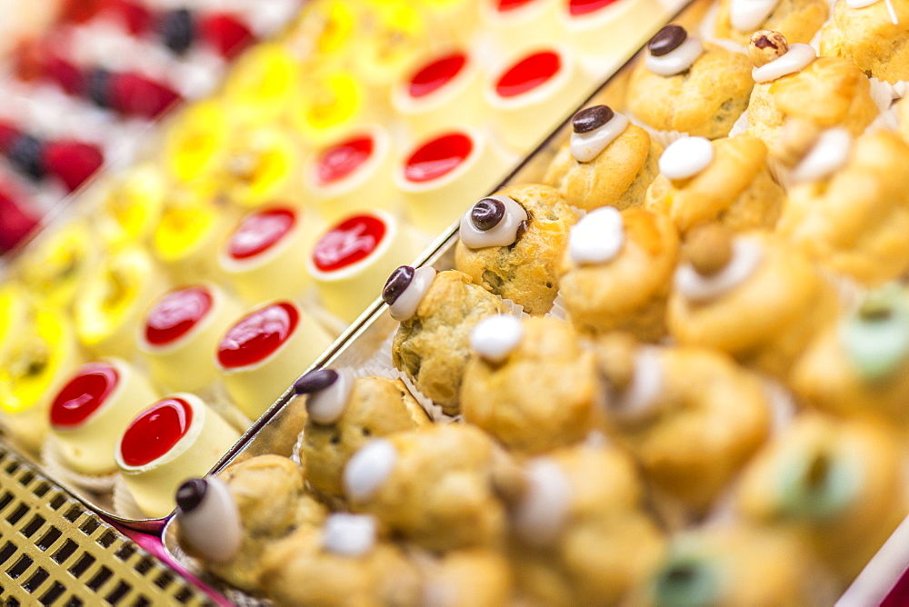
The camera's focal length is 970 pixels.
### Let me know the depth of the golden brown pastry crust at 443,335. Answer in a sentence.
I'd say 307 millimetres.

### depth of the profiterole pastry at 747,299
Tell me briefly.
Around 248 millimetres.

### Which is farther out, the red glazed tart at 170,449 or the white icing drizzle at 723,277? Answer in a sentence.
The more distant is the red glazed tart.

